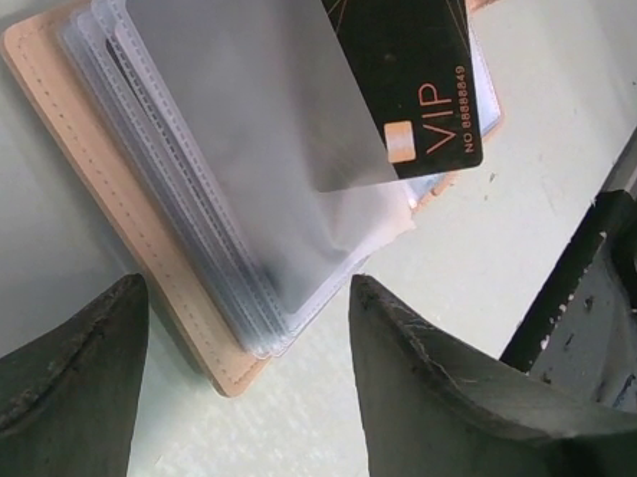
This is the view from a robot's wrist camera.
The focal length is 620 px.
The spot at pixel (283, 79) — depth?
160 mm
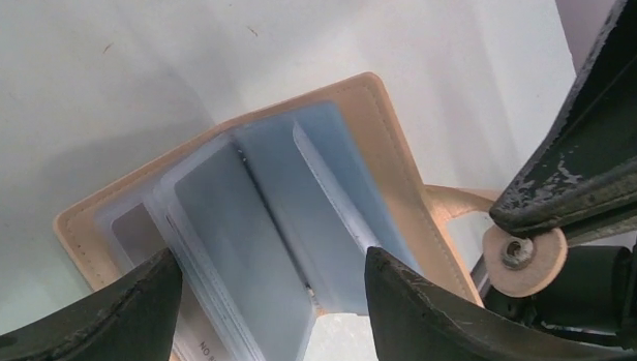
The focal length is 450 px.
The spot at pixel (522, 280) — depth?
117 mm
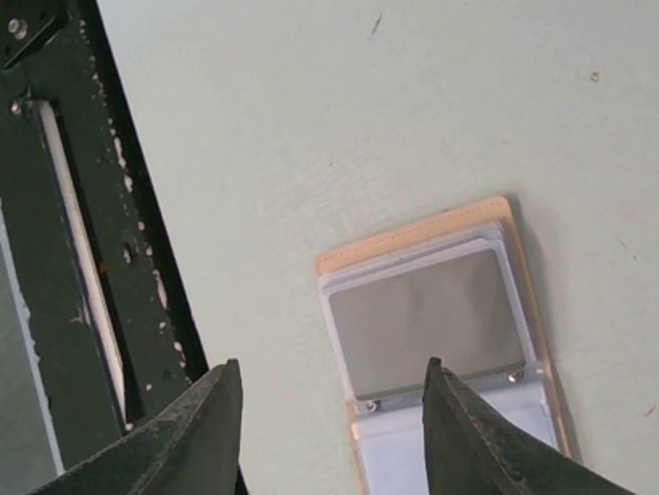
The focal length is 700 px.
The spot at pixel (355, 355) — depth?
333 mm
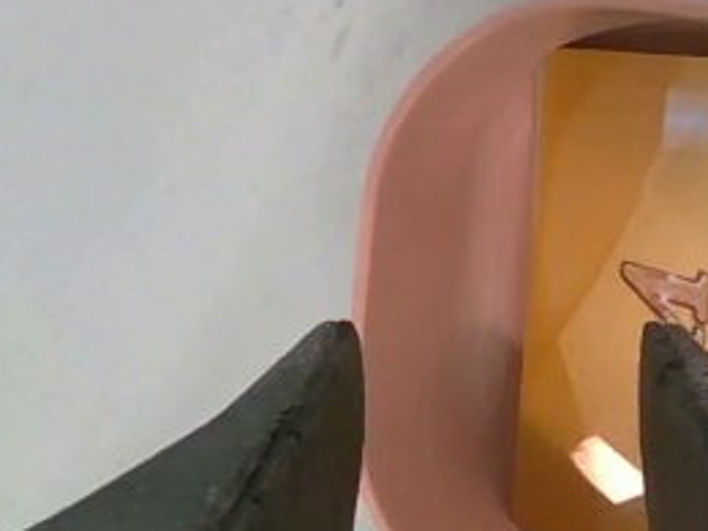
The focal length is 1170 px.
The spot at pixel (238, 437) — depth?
108 mm
